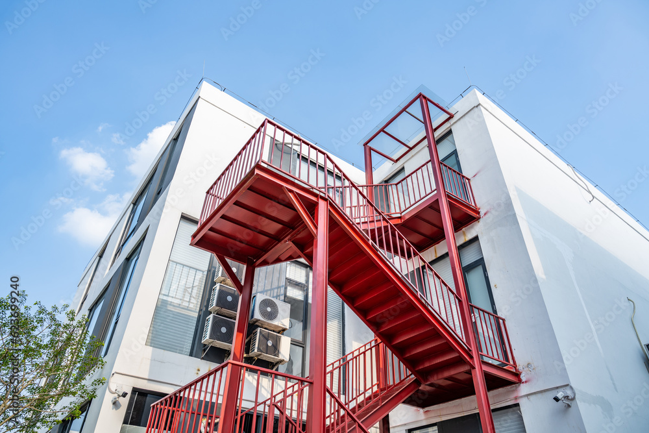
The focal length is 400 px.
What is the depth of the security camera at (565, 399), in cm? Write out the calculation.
Opposite edges: (553, 396), (571, 404)
Physical span ≈ 28.0 cm
Apparent span = √((571 − 553)² + (404 − 396)²) = 20 px
Depth = focal length × physical span ÷ apparent span = 400 × 28.0 ÷ 20 = 560.0 cm
